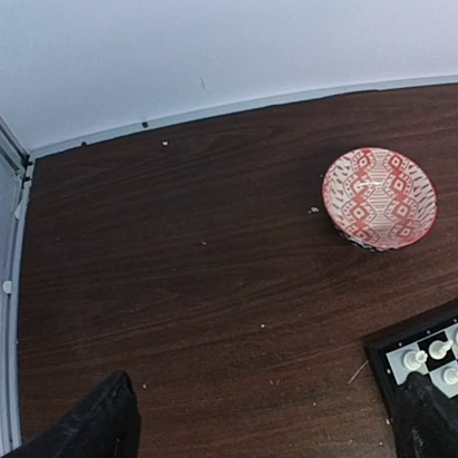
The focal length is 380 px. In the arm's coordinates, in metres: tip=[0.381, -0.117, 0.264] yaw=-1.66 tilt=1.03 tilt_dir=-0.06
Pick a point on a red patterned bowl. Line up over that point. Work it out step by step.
Red patterned bowl: at (380, 198)
Where the gripper would land: (277, 420)
Gap right in the image ≈ 0.117 m
Gap up in the image ≈ 0.226 m
Image right, in the arm's axes = (cos(yaw), sin(yaw)) = (cos(-1.66), sin(-1.66)) = (-0.089, -0.996)
Image up, in the arm's axes = (-sin(yaw), cos(yaw)) = (0.996, -0.089)
Move = gap right * image right + gap up * image up = 0.117 * (-0.089, -0.996) + 0.226 * (0.996, -0.089) = (0.215, -0.137) m
New position = tip + move = (0.381, -0.117) + (0.215, -0.137) = (0.596, -0.254) m
Length of the move = sqrt(0.215^2 + (-0.137)^2) = 0.255 m
Already lined up (within 0.02 m)? 0.255 >= 0.02, so no
